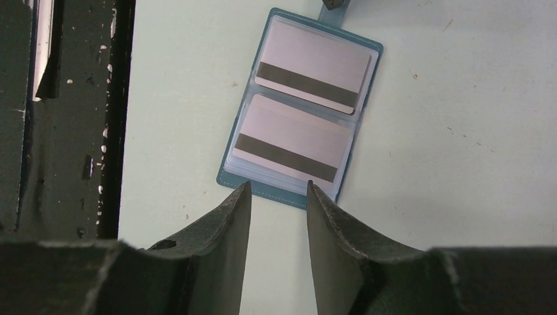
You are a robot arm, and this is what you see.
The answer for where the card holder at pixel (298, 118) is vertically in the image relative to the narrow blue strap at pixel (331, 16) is down.
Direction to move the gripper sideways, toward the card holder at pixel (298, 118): right.
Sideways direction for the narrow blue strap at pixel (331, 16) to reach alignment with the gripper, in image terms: left.
